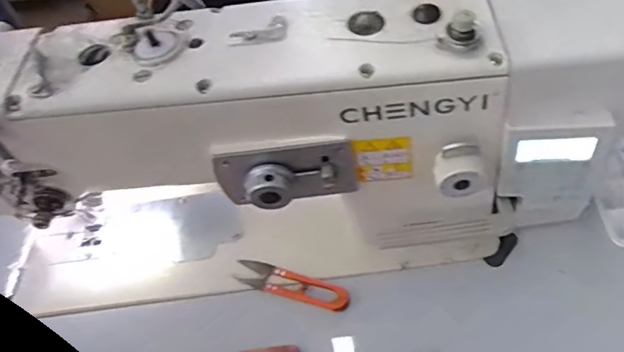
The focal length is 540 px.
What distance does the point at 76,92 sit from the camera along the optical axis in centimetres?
39.3

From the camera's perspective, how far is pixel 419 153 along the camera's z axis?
0.412 metres

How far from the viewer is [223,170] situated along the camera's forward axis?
16.61 inches

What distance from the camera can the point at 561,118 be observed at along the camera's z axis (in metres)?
0.365

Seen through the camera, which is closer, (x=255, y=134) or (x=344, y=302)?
(x=255, y=134)

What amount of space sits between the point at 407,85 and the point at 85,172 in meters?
0.258

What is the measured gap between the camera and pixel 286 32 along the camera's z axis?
0.383m

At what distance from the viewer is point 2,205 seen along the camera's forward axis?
1.562 feet

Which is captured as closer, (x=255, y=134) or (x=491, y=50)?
(x=491, y=50)

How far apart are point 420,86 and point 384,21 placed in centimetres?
6.0

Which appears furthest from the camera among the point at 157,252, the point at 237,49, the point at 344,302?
the point at 157,252

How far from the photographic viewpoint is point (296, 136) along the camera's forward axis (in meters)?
0.402

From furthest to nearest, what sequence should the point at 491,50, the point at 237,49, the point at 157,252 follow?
the point at 157,252, the point at 237,49, the point at 491,50

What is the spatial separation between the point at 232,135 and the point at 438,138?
0.497 feet

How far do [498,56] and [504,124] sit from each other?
0.190 ft

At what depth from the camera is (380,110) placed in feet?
1.233

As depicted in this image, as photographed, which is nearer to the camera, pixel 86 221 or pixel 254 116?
pixel 254 116

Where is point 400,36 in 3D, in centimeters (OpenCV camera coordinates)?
(6.2, -9.8, 36.8)

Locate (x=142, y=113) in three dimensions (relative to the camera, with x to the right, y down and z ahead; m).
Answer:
(-0.114, -0.044, 0.390)

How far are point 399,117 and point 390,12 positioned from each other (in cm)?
8.0

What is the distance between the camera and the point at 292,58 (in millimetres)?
371

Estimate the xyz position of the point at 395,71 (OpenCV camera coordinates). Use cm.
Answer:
(5.7, -7.1, 35.7)

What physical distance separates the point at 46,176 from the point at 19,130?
0.227 ft
